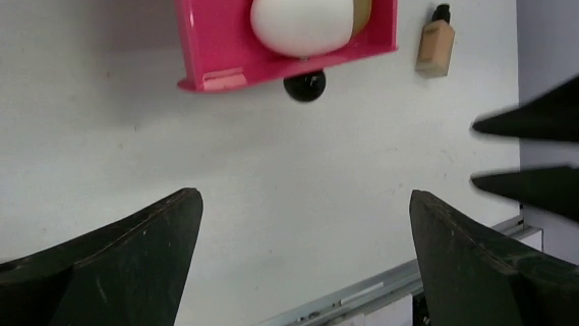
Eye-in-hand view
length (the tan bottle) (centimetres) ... 10.0
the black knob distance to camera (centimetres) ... 27.7
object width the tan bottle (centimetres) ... 4.4
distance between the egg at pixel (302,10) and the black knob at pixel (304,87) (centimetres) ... 5.0
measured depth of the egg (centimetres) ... 25.8
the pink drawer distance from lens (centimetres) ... 25.2
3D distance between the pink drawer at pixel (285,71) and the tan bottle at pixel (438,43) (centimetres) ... 33.2
